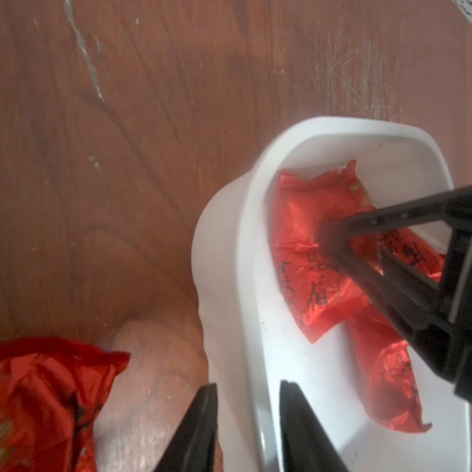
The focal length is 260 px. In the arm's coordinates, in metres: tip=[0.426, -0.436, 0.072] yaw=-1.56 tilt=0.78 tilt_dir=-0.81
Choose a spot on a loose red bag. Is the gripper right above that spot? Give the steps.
Loose red bag: at (2, 400)
Going straight down, the gripper lands at: (192, 349)
Offset right in the image ≈ -0.070 m
Offset up in the image ≈ 0.008 m (measured in the arm's xy plane; from this camera angle, the point appears below the landing spot)
Image right, in the arm's axes = (cos(yaw), sin(yaw)) = (cos(-1.56), sin(-1.56)) = (0.011, -1.000)
Image up, in the arm's axes = (-sin(yaw), cos(yaw)) = (1.000, 0.011)
Move = offset right * image right + offset up * image up = -0.070 * (0.011, -1.000) + 0.008 * (1.000, 0.011) = (0.007, 0.070) m
Target = tip + move = (0.426, -0.436) + (0.007, 0.070) = (0.433, -0.366) m
Distance to move = sqrt(0.007^2 + 0.070^2) = 0.070 m
Lined up (within 0.02 m)? 0.070 >= 0.02, so no
